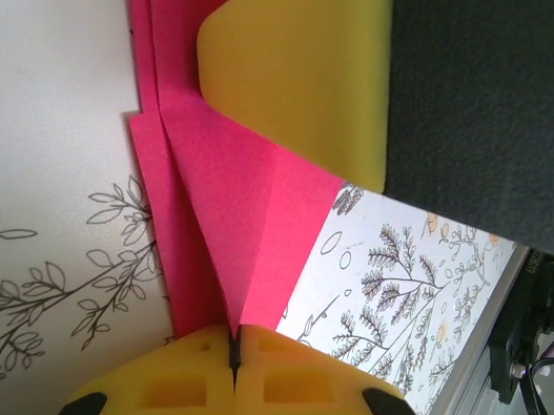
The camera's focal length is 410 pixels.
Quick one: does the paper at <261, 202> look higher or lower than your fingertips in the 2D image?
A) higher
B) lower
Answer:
A
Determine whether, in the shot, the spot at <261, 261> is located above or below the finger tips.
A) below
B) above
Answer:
B
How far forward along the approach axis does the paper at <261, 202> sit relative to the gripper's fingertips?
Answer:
1.5 cm
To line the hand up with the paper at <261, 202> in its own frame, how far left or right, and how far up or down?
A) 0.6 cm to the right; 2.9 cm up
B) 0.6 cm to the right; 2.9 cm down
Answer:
A
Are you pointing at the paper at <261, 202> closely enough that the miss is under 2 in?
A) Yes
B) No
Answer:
A
